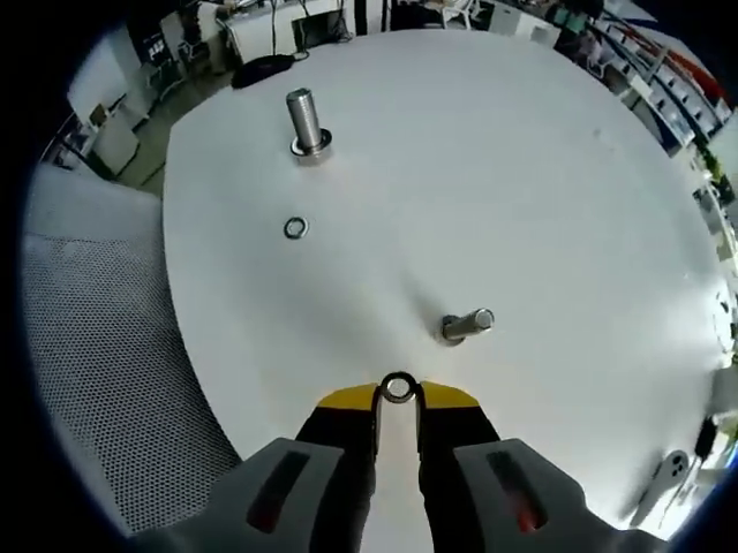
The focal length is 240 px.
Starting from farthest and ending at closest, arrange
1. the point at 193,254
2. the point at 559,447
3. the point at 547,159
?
the point at 547,159 > the point at 193,254 > the point at 559,447

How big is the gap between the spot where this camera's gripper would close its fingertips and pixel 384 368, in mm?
17

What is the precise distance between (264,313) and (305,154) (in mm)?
128

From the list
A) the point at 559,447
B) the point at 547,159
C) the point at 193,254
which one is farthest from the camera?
the point at 547,159

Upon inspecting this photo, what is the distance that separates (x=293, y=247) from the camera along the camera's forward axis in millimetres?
162

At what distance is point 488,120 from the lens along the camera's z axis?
212 mm

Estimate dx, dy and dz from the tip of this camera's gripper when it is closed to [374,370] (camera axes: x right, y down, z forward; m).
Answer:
(-0.019, 0.000, 0.010)

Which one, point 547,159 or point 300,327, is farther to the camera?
point 547,159

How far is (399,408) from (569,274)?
16.4 cm

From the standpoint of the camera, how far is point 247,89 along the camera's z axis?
246 mm

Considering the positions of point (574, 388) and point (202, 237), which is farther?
point (202, 237)

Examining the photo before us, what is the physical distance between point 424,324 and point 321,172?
14.4cm

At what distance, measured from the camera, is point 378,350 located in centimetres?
14.2

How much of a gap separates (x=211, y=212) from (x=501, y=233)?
246mm

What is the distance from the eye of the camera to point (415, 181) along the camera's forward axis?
179 mm

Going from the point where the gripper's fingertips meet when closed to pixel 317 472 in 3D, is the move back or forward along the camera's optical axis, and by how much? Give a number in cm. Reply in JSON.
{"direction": "back", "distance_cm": 8.0}

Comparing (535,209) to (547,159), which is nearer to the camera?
(535,209)

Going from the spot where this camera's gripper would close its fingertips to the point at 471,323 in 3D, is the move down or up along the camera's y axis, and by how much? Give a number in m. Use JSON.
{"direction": "up", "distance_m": 0.037}

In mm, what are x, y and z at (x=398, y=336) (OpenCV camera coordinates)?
(7, 36, 144)

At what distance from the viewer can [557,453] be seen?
11.5cm

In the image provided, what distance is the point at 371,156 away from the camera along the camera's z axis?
188mm

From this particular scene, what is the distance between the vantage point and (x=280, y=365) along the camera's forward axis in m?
0.137

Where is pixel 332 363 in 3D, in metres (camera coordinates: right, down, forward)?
(-0.033, 0.052, 0.139)

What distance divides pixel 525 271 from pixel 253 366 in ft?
0.661

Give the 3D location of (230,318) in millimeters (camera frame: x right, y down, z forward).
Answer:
(-112, 30, 146)

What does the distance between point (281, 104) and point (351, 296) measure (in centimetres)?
25.6

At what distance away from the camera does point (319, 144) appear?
0.568ft
